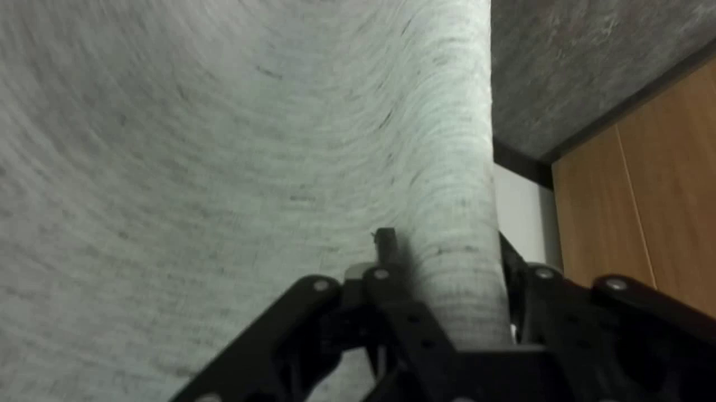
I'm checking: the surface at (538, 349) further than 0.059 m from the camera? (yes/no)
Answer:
yes
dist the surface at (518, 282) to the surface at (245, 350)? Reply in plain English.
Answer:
Taking depth into account, the surface at (518, 282) and the surface at (245, 350) are 0.087 m apart.
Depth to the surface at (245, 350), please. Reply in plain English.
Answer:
The distance from the camera to the surface at (245, 350) is 0.093 m.
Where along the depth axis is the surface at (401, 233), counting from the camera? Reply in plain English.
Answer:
The estimated depth of the surface at (401, 233) from the camera is 0.164 m.
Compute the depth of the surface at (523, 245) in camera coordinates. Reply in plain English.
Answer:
By my estimate, the surface at (523, 245) is 1.848 m from the camera.
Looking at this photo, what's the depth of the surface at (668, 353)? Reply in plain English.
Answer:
From where the picture was taken, the surface at (668, 353) is about 0.103 m away.
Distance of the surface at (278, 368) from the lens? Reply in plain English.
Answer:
From the lens, the surface at (278, 368) is about 0.092 m away.
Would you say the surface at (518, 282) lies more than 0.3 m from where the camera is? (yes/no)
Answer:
no
